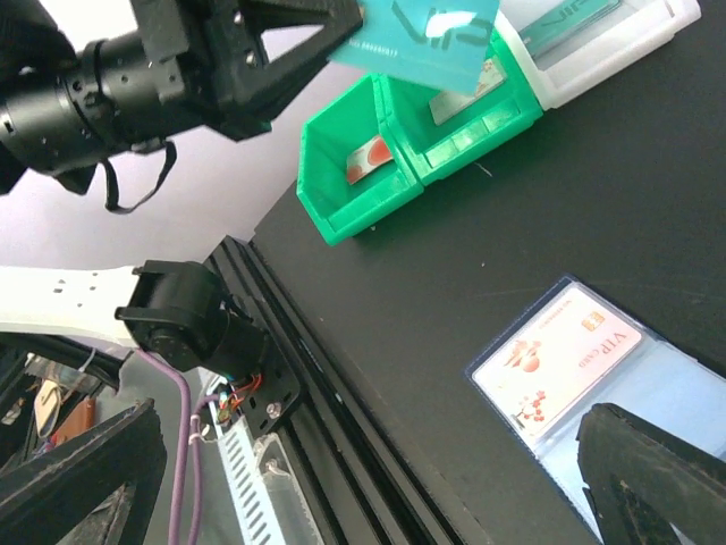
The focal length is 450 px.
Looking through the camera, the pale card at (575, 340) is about 0.275 m away.
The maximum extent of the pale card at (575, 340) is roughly 0.092 m.
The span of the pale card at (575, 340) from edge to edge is 0.058 m.
